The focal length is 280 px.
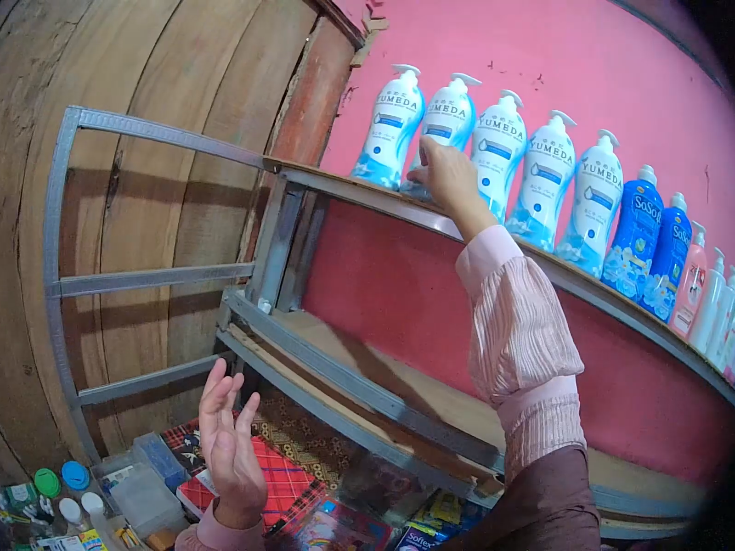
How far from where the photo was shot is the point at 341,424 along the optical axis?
0.42 meters

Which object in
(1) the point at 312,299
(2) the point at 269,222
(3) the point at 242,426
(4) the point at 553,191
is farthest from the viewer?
(1) the point at 312,299

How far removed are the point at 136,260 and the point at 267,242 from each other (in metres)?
0.30

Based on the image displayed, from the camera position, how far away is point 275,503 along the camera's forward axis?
39.3cm

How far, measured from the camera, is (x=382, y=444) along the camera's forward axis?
0.39 m

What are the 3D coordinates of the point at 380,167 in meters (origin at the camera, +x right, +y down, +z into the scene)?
(0.024, -0.177, 0.442)

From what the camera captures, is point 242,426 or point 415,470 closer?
point 242,426

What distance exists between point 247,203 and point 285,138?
195 mm

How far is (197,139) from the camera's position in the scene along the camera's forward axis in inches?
14.49

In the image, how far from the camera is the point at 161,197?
42.2cm

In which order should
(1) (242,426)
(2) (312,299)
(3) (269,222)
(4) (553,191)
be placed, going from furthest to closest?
(2) (312,299)
(3) (269,222)
(4) (553,191)
(1) (242,426)

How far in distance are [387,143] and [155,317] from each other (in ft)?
1.99

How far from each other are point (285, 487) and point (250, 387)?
14.02 inches

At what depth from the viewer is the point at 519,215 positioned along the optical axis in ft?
1.28

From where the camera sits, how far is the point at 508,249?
277 mm

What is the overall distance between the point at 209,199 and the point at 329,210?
328mm

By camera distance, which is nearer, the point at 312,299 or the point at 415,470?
the point at 415,470

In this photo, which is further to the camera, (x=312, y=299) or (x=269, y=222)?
(x=312, y=299)

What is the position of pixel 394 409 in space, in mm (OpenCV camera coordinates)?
(43, 193, 374)

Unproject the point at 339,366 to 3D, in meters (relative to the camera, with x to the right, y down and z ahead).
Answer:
(-0.040, 0.138, 0.413)

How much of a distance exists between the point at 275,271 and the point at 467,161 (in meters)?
0.51

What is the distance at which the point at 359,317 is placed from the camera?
0.75 meters

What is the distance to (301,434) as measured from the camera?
2.122ft
